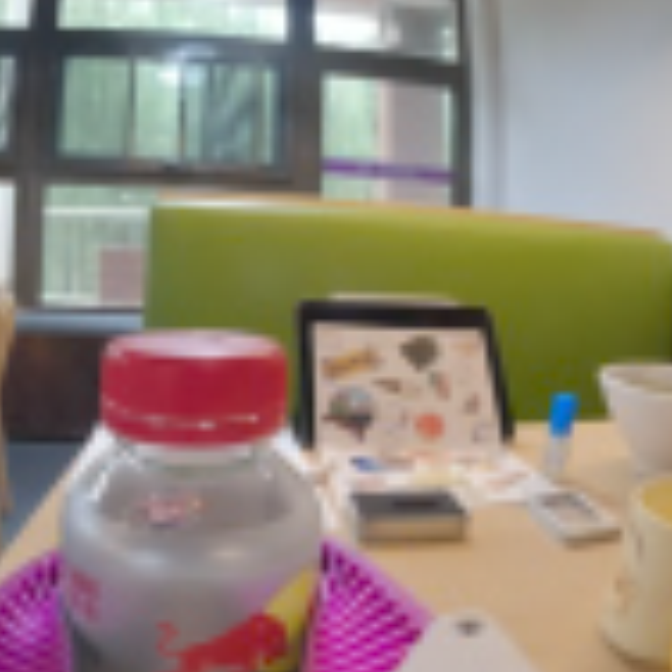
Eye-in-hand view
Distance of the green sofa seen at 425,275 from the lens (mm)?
1225
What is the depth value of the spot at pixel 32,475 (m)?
2.323
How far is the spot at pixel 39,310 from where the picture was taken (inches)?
106.5
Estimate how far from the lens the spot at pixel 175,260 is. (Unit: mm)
1093
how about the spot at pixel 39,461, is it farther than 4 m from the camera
No
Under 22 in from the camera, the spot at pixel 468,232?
No
